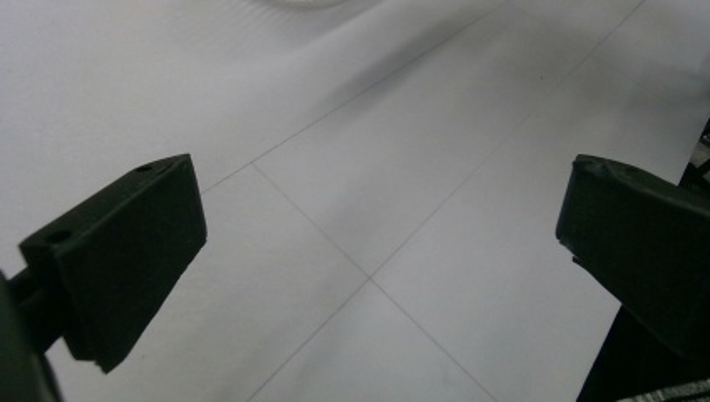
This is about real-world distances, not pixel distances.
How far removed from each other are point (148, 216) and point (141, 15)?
9.94 inches

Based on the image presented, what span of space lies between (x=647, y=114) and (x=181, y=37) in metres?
0.363

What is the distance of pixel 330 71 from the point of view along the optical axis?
258 millimetres

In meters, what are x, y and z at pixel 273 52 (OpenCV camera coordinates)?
(-0.058, -0.106, 0.258)

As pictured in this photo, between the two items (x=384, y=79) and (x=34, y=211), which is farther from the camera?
(x=384, y=79)

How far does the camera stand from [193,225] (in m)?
0.085

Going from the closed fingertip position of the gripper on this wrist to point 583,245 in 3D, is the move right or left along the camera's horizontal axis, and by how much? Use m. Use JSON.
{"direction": "right", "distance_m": 0.047}

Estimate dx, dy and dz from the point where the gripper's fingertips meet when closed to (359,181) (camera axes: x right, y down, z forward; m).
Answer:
(-0.002, -0.007, 0.106)

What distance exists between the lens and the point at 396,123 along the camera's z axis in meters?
0.242

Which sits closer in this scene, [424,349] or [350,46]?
[424,349]

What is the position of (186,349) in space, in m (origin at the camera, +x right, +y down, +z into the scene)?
(-0.072, 0.063, 0.154)

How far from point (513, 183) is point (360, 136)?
10.2cm

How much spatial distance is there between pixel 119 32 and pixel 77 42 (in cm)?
2.5

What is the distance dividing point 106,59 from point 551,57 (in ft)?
1.118

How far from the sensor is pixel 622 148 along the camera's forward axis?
268 mm

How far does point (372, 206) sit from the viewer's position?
20.6cm

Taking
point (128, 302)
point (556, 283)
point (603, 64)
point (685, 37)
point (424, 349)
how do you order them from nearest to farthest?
point (128, 302), point (424, 349), point (556, 283), point (603, 64), point (685, 37)

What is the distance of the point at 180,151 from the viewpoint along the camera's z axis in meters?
0.203

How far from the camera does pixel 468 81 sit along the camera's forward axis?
0.277 meters

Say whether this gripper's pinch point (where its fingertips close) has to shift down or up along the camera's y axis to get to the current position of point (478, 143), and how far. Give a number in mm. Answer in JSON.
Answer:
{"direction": "up", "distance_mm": 35}

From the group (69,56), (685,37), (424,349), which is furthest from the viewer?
(685,37)

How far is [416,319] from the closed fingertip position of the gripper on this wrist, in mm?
97

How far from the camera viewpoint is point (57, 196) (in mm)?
178

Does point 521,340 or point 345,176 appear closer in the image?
point 521,340

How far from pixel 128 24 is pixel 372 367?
26.9cm

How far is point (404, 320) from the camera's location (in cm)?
17.6

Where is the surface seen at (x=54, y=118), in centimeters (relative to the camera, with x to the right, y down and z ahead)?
(-16.7, -4.6, 20.1)
